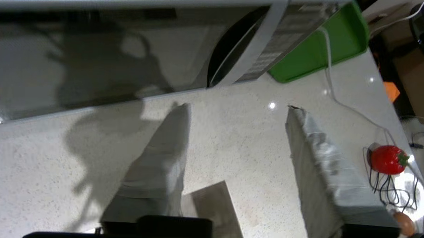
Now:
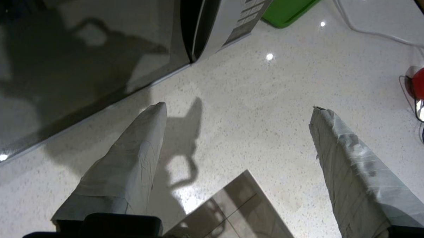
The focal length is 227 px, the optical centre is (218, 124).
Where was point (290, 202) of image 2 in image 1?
[251, 218]
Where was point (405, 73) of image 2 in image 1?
[368, 146]
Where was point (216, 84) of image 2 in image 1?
[220, 109]
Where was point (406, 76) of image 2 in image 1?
[369, 149]
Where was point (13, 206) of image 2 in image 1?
[45, 149]
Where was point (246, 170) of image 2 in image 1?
[223, 181]
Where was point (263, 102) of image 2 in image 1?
[251, 133]
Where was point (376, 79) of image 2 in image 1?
[344, 143]
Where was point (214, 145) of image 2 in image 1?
[205, 153]
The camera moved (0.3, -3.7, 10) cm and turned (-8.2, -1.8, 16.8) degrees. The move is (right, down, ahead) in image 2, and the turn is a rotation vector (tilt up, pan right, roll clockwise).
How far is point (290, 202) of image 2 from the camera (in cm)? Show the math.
In image 1: (251, 218)
Lens distortion: small
Corrected for the turn = (251, 218) rotated by (8.2, 1.8, -16.8) degrees = (277, 169)
Shift in y = 169 - 202 = -33 px
Pixels from centre = 169 - 124 = 45 px
Depth = (focal length × move down - pixels from centre × move ahead) / shift = (227 × (-3.7) - 45 × 10) / (-33) = (-839.9 - 450) / (-33) = -1289.9 / (-33) = 39.1 cm
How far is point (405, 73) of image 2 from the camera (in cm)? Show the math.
In image 1: (368, 146)
Lens distortion: small
Corrected for the turn = (368, 146) rotated by (8.2, 1.8, -16.8) degrees = (375, 67)
Shift in x = 375 - 405 = -30 px
Pixels from centre = 375 - 218 = 157 px
Depth = (focal length × move right - pixels from centre × move ahead) / shift = (227 × 0.3 - 157 × 10) / (-30) = (68.1 - 1570) / (-30) = -1501.9 / (-30) = 50.1 cm
